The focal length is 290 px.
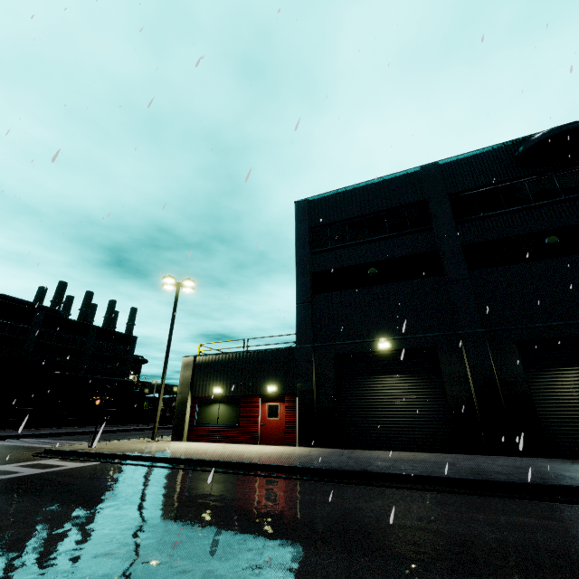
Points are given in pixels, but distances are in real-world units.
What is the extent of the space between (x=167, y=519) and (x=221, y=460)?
508 cm

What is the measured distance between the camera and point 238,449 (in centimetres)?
1330

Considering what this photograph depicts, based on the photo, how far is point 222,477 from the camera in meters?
8.80

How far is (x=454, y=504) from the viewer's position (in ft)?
20.3

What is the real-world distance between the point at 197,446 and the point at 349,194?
16859 millimetres

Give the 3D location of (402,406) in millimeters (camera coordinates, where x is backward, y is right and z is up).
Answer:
(-13492, 5249, -5460)

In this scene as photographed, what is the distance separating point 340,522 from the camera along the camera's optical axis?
5156 millimetres

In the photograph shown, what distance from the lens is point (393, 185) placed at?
57.8ft

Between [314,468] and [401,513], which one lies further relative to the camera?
[314,468]

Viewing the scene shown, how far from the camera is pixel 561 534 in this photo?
4.65 meters

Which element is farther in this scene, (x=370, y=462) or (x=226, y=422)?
(x=226, y=422)

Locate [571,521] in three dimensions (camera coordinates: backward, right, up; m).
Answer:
(-5.19, 5.05, -4.16)

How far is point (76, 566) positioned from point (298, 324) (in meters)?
13.3

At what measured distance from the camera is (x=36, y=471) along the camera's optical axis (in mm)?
9633

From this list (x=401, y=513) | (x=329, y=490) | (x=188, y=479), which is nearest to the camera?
(x=401, y=513)

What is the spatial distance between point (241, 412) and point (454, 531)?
1294 centimetres

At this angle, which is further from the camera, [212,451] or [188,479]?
[212,451]

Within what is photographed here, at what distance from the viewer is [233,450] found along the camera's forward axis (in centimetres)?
1298

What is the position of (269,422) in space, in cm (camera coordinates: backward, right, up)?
(-1545, -109, -707)

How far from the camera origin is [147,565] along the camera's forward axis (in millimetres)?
3695

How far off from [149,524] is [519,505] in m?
7.40

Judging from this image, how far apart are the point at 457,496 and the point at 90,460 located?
42.8ft

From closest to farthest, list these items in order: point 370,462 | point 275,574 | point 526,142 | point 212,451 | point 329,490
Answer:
point 275,574 < point 329,490 < point 370,462 < point 212,451 < point 526,142
